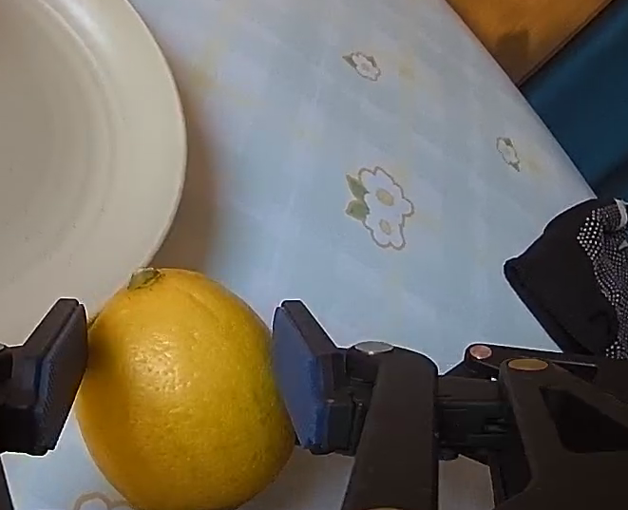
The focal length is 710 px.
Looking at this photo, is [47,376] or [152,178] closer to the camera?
[47,376]

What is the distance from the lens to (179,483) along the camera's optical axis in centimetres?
14.1

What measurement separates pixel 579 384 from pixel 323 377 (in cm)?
4.2

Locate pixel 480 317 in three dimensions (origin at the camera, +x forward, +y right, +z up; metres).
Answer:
(0.329, 0.079, -0.031)

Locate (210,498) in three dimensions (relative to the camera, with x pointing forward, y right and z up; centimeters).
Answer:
(14.3, -2.0, -5.1)

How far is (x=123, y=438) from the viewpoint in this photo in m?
0.14

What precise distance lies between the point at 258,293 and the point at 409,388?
6.37 inches

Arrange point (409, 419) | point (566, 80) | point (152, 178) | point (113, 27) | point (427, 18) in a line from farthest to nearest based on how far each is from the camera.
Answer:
point (566, 80) > point (427, 18) > point (113, 27) > point (152, 178) > point (409, 419)

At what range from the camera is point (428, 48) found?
0.44 meters

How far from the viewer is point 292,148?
0.31m

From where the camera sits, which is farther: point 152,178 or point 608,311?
point 608,311

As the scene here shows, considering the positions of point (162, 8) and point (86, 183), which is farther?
point (162, 8)

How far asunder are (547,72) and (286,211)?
66.0 centimetres

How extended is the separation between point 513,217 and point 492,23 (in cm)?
47.5

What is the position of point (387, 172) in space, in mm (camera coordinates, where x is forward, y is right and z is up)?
(341, 36, 39)

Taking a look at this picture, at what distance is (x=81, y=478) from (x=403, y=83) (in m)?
0.29

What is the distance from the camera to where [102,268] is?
0.20 m

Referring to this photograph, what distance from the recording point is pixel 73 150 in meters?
0.23

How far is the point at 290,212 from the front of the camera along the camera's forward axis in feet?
0.94

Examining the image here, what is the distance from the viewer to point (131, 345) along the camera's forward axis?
14.3cm

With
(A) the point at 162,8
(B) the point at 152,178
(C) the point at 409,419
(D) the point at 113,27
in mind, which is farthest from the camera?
(A) the point at 162,8

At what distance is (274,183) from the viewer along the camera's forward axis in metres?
0.29
